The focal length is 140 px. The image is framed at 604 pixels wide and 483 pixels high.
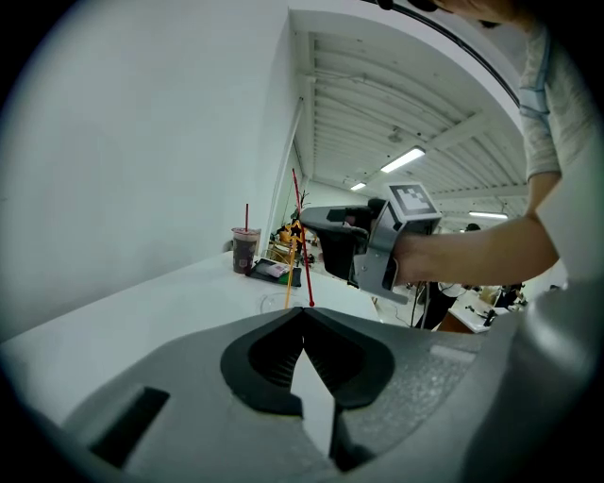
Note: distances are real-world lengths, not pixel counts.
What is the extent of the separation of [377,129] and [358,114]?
0.440 meters

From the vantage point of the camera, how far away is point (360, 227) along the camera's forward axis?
17.8 cm

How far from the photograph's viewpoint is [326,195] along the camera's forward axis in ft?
15.298

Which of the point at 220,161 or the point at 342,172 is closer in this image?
the point at 220,161

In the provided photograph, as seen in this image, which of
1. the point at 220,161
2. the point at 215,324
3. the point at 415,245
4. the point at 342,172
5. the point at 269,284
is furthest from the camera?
the point at 342,172

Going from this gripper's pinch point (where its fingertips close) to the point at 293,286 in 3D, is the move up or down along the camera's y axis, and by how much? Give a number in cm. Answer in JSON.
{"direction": "down", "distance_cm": 9.8}

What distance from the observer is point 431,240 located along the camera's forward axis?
0.135 m

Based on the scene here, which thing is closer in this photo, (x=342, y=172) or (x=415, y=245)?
(x=415, y=245)

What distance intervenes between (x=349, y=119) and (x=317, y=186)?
2.881 meters

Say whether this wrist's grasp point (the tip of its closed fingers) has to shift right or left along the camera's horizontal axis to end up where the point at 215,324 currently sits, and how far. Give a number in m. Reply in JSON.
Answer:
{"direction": "left", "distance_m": 0.175}

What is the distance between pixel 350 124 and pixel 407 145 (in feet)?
3.498

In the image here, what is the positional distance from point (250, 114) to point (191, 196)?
0.598 meters

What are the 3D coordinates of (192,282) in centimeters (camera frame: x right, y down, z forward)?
(-29.7, 12.3, 32.1)

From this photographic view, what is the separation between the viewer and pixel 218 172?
1.945ft

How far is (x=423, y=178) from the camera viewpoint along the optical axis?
277.1cm

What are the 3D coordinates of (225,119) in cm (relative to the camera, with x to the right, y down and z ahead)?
(-34.5, -53.2, 48.6)

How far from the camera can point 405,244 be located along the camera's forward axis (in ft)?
0.480

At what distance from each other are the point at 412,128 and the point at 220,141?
8.179 ft

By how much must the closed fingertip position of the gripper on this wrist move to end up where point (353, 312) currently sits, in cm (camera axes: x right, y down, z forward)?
(13.7, 15.9, 25.1)

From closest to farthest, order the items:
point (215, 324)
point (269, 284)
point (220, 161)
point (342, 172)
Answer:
point (215, 324)
point (269, 284)
point (220, 161)
point (342, 172)

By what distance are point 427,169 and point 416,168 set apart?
0.832ft

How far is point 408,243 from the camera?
0.145 meters

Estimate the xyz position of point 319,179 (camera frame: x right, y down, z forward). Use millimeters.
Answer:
(604, -2000, 4717)

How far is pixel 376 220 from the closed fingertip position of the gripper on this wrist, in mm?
129

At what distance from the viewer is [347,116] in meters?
1.789

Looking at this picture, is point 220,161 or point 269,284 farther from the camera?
point 220,161

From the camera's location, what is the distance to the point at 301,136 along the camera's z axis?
242.1 cm
